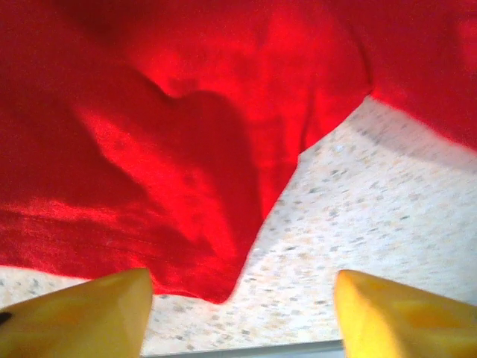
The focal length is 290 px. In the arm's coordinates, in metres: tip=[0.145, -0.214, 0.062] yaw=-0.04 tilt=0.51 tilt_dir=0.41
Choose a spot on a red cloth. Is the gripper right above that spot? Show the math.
Red cloth: at (159, 119)
Going straight down, the gripper lands at: (194, 226)
Offset right in the image ≈ -0.012 m
Offset up in the image ≈ 0.050 m
Image right, in the arm's axes = (cos(yaw), sin(yaw)) = (cos(-0.04), sin(-0.04)) = (0.999, -0.040)
Image up, in the arm's axes = (-sin(yaw), cos(yaw)) = (0.040, 0.999)
Move = offset right × image right + offset up × image up = -0.012 × (0.999, -0.040) + 0.050 × (0.040, 0.999) = (-0.010, 0.050) m
New position = tip + move = (0.145, -0.214) + (-0.010, 0.050) = (0.135, -0.164) m
Length of the move = √((-0.010)² + 0.050²) = 0.051 m
Lined up (within 0.02 m)? 0.051 ≥ 0.02, so no
